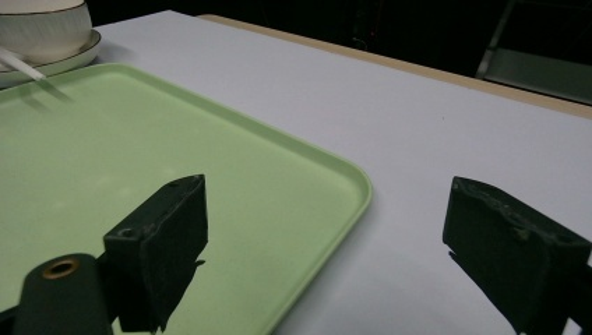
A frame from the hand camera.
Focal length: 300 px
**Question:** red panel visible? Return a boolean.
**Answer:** false

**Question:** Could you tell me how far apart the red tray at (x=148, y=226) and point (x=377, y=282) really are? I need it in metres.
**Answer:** I can't see the red tray here.

